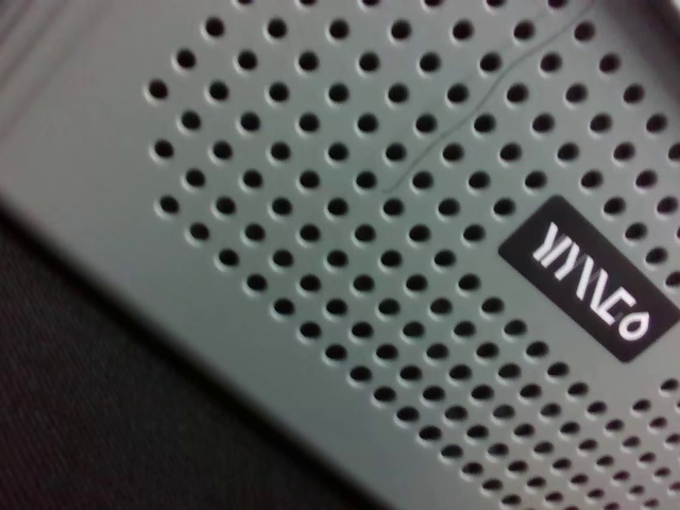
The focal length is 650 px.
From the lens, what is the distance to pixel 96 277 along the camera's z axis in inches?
6.39

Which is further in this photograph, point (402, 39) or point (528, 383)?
point (528, 383)

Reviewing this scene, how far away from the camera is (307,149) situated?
0.154 meters

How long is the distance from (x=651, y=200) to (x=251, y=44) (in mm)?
106

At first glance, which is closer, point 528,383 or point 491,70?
point 491,70

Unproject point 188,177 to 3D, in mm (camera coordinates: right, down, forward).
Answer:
(-34, -19, 155)

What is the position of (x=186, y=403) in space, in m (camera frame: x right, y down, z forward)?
(-0.038, 0.037, 0.167)

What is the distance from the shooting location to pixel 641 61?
15.1 cm

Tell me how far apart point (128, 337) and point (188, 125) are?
0.184ft

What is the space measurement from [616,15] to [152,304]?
0.130m

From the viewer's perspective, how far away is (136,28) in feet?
0.468

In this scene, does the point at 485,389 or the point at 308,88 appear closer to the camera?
the point at 308,88

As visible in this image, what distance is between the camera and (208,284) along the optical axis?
0.164 m

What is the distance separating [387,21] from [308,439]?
0.368 ft

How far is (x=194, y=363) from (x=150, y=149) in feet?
0.192

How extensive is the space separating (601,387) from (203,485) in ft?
0.370

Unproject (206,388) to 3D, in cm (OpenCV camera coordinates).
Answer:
(-3.4, 3.5, 17.4)

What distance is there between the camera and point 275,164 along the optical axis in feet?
0.508

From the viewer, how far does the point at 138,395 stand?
0.158m

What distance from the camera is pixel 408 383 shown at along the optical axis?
0.178 meters

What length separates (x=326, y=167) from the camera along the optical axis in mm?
156
